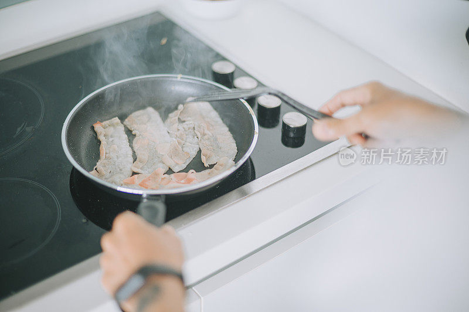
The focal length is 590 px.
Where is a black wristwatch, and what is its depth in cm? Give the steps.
Pixel: (142, 280)
Edges: (114, 295), (173, 268)
Span in pixels = sqrt((173 - 114)^2 + (295 - 268)^2) = 65 px
True span ≈ 5.9 cm
Distance = focal length * true span / span in pixels = 590 * 5.9 / 65 = 53.6 cm
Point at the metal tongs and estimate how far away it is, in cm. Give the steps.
Pixel: (260, 92)
Edges: (187, 101), (329, 116)
Span in pixels = sqrt((329 - 187)^2 + (116 - 101)^2) = 143 px
True span ≈ 19.1 cm
Distance = focal length * true span / span in pixels = 590 * 19.1 / 143 = 78.8 cm
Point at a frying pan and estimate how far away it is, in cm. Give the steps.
Pixel: (165, 104)
Edges: (61, 134), (257, 125)
Span in pixels = sqrt((257 - 61)^2 + (134 - 125)^2) = 196 px
True span ≈ 27.3 cm
Distance = focal length * true span / span in pixels = 590 * 27.3 / 196 = 82.2 cm
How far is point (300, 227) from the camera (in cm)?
76.1
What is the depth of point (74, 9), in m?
1.06
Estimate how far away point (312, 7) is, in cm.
107.5
